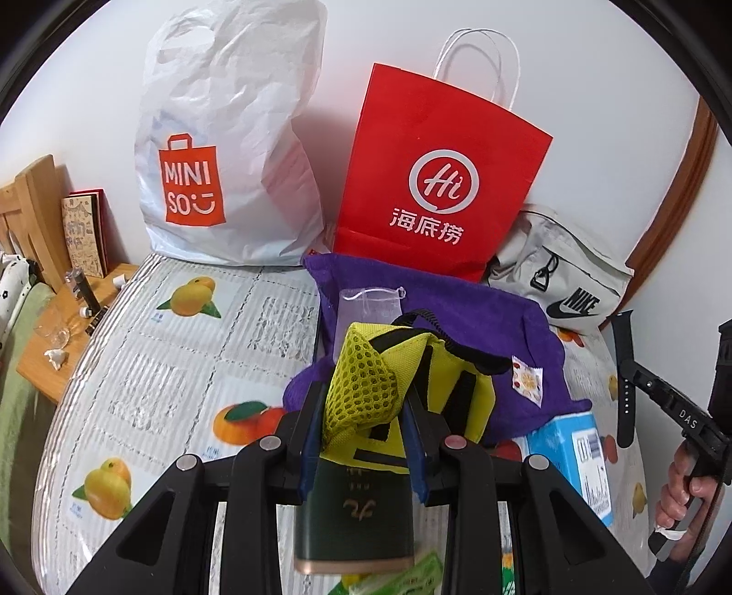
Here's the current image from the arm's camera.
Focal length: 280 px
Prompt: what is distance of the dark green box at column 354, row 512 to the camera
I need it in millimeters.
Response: I'd say 148 mm.

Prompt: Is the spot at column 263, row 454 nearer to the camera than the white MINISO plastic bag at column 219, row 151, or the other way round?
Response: the spot at column 263, row 454

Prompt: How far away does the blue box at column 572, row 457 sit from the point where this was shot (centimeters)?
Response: 20.5 cm or so.

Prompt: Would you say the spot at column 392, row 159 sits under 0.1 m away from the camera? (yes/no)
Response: No.

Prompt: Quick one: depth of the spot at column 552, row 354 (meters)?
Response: 0.334 m.

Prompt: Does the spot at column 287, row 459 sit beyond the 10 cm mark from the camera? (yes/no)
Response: No.

